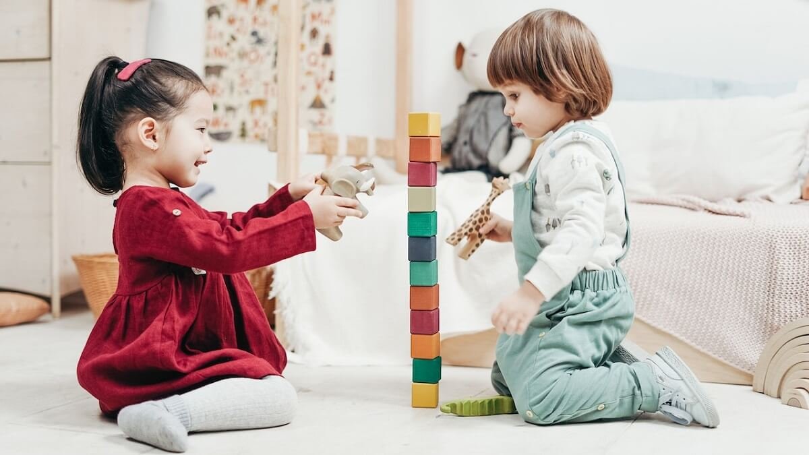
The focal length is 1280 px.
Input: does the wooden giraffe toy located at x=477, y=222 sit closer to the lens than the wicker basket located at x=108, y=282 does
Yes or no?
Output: Yes.
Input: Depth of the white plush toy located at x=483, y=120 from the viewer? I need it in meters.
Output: 3.08 m from the camera.
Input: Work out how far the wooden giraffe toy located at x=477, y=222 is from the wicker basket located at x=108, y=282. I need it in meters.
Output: Just about 1.00 m.
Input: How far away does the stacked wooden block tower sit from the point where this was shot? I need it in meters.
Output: Approximately 2.14 m.
